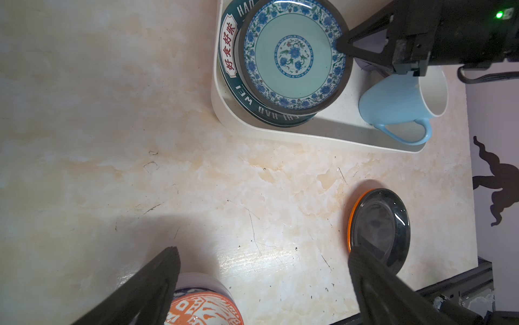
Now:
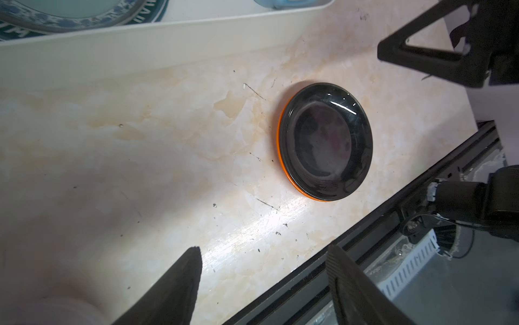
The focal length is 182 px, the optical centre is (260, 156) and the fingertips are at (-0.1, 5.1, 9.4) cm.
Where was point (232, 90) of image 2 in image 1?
[330, 169]
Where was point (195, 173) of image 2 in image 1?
[293, 220]
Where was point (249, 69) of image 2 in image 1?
[343, 159]
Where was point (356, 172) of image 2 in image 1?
[393, 263]
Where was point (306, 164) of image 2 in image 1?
[361, 243]
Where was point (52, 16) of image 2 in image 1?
[278, 94]
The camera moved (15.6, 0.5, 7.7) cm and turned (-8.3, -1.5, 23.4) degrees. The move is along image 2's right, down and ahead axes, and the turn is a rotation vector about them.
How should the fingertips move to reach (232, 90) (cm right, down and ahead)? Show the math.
Match in image 1: (330, 169)
Lens distortion: small
With the camera's turn undone = (330, 169) rotated by (8.3, 1.5, -23.4) degrees = (330, 113)
Shift in x = 330 − 232 = 98 px
Pixels from centre = 330 − 260 = 70 px
Depth = (focal length × move right − pixels from centre × move ahead) ÷ shift = (182 × 15.6 − 70 × 7.7) ÷ 98 = (2839.2 − 539) ÷ 98 = 2300.2 ÷ 98 = 23.5 cm
Right of the camera ≈ -3.7 cm
Down from the camera ≈ -7.9 cm
Offset = (right, down, depth) − fingertips = (-3.7, -7.9, 23.5) − (-0.1, 5.1, 9.4) = (-3.6, -13.0, 14.1) cm
Between the fingers? no
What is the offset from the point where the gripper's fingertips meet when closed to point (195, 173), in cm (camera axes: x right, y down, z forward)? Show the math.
Match in image 1: (293, 220)
Lens distortion: small
With the camera's turn undone = (293, 220) rotated by (8.3, 1.5, -23.4) degrees = (314, 174)
Shift in x = 314 − 195 = 119 px
Pixels from centre = 314 − 260 = 54 px
Depth = (focal length × move right − pixels from centre × move ahead) ÷ shift = (182 × 15.6 − 54 × 7.7) ÷ 119 = (2839.2 − 415.8) ÷ 119 = 2423.4 ÷ 119 = 20.4 cm
Right of the camera ≈ -7.3 cm
Down from the camera ≈ 1.7 cm
Offset = (right, down, depth) − fingertips = (-7.3, 1.7, 20.4) − (-0.1, 5.1, 9.4) = (-7.2, -3.4, 11.0) cm
Between the fingers? no
